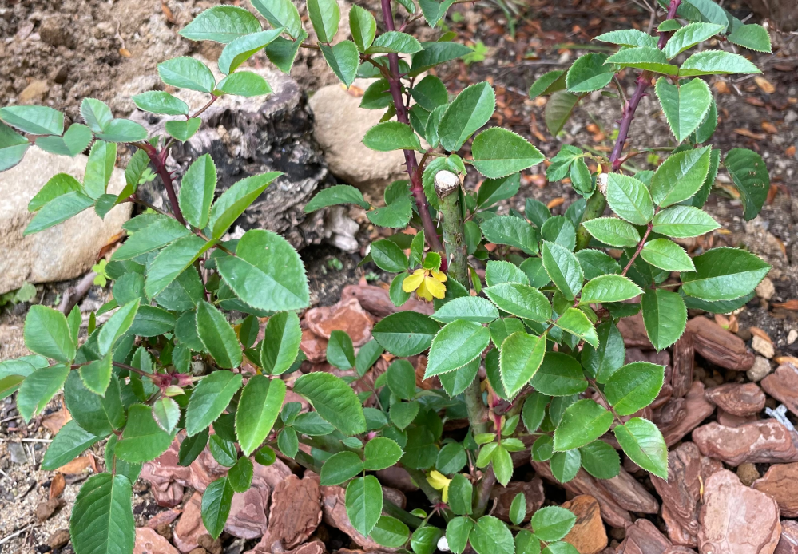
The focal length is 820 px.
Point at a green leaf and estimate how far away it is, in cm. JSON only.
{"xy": [722, 275], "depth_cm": 46.4}
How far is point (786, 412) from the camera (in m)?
0.648
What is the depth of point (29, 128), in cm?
40.4
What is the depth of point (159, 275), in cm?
39.4
